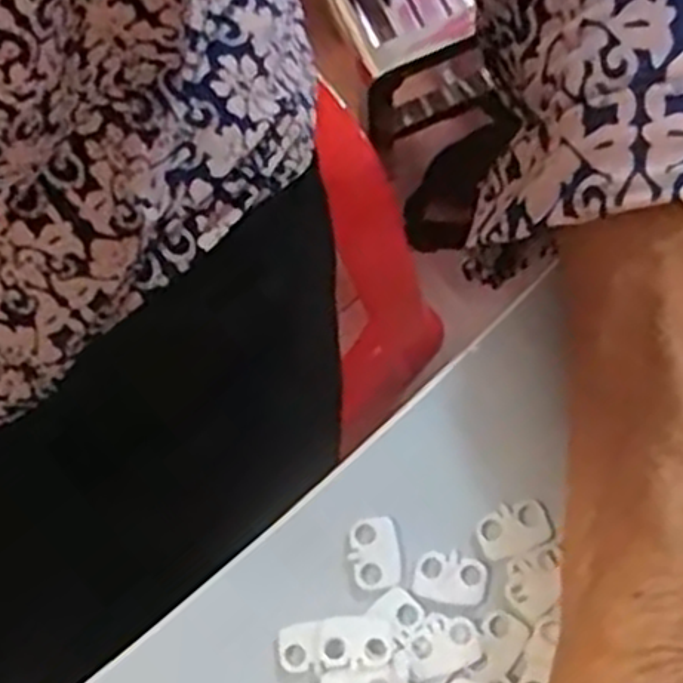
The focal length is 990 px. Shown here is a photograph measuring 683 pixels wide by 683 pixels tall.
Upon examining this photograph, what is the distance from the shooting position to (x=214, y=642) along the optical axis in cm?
25.0

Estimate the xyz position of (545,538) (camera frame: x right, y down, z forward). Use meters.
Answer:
(0.052, 0.050, 0.247)

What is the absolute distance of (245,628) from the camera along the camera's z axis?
24.9 cm

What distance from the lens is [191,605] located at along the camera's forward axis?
0.26 meters

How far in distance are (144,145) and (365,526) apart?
0.18 m

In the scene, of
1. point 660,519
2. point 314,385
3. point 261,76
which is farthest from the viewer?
point 314,385

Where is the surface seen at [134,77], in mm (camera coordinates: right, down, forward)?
(-71, -90, 354)

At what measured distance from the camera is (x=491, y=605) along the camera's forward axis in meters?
0.24

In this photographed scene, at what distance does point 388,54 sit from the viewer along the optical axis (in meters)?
0.94

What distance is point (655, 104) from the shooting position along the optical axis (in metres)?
0.22

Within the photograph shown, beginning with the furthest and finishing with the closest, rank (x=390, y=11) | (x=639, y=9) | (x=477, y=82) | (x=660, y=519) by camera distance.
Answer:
(x=477, y=82)
(x=390, y=11)
(x=639, y=9)
(x=660, y=519)

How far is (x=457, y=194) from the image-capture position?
106.2 centimetres

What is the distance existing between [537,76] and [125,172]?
16.9 centimetres

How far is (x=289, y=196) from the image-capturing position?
46.8 cm

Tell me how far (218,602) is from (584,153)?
142 mm

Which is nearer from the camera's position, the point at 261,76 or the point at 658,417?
the point at 658,417

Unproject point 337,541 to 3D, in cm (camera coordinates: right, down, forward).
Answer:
(-0.1, 5.1, 25.2)

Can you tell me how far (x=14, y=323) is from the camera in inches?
14.47

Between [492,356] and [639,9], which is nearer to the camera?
[639,9]

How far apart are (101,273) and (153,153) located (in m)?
0.05

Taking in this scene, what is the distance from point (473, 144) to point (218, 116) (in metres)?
0.73

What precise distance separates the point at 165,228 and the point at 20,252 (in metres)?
0.06

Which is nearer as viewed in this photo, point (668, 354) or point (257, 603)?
point (668, 354)
